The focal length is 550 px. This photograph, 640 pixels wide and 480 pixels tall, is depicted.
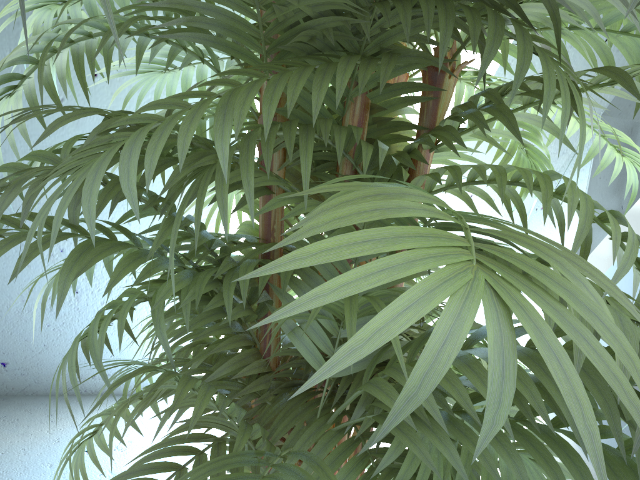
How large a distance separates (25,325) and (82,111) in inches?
71.4

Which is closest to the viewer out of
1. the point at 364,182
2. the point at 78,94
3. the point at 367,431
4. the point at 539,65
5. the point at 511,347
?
the point at 511,347

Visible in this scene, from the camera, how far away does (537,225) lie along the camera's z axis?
2012 mm

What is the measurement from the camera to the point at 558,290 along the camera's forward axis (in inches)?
8.6

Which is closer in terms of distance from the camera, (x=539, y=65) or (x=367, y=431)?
(x=367, y=431)

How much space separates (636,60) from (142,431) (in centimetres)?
205

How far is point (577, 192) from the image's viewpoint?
1.54 ft

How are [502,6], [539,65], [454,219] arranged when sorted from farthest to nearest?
[539,65], [502,6], [454,219]

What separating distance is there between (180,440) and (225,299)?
21 cm

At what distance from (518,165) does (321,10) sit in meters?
0.50

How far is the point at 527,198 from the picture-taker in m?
2.01

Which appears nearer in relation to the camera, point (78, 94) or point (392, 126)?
point (392, 126)

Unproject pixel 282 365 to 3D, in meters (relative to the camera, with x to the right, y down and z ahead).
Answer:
(-0.04, 0.15, 0.65)

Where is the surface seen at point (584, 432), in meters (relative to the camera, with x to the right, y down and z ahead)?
(0.08, 0.06, 0.18)

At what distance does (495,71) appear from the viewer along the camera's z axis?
1.60 meters

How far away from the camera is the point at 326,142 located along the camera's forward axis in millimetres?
457

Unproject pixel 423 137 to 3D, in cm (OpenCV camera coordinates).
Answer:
(10, -10, 53)

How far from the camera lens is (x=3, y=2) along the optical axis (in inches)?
48.5

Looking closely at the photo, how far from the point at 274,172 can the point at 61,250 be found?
4.60 feet

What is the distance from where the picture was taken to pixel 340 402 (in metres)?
0.58

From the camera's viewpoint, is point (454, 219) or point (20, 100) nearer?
point (454, 219)

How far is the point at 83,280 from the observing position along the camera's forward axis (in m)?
1.89

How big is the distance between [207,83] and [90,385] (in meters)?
2.20
